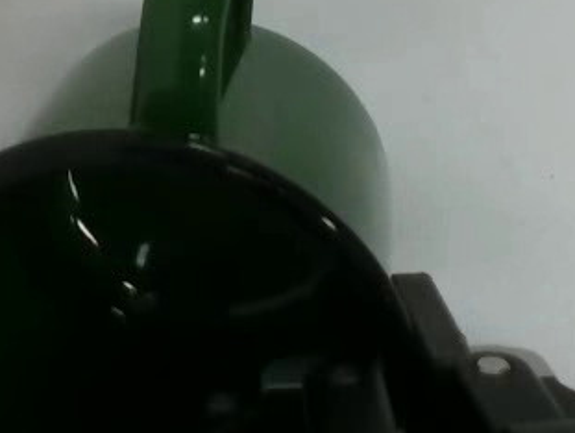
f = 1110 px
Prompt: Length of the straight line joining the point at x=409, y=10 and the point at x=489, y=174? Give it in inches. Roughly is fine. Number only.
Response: 2

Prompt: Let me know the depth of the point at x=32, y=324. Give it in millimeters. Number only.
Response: 220

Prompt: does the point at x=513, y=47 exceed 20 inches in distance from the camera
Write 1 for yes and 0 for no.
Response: 0

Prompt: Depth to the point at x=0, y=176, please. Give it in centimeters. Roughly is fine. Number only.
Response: 16

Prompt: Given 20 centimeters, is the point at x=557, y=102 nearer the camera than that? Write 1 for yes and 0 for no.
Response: 0

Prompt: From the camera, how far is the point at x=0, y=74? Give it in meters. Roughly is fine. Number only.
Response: 0.30

